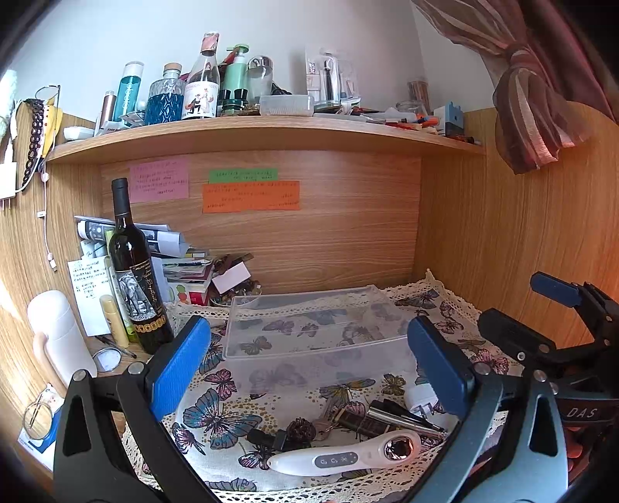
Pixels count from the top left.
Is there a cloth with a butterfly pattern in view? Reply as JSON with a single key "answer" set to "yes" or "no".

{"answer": "yes"}

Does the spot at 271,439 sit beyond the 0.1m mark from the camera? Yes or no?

yes

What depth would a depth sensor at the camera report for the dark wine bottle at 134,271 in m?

0.278m

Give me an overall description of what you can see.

I see a wooden corner unit with a curved upper shelf crowded with bottles and other small items, and handwritten notes stuck to the panel beneath it. Below, a patterned cloth with a lacy edge holds a clear plastic container, a white handheld device and assorted small objects, with a dark bottle and a stack of papers and books to the left. My open gripper reaches in from the bottom, and a striped curtain is tied up at the top right.

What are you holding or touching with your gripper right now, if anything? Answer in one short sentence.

My gripper is open and doesn't appear to be holding anything.

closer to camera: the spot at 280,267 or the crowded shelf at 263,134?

the crowded shelf at 263,134

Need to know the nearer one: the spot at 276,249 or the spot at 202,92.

the spot at 202,92

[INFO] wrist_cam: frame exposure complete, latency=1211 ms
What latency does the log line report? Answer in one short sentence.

The log line reports a latency of 1211 ms.

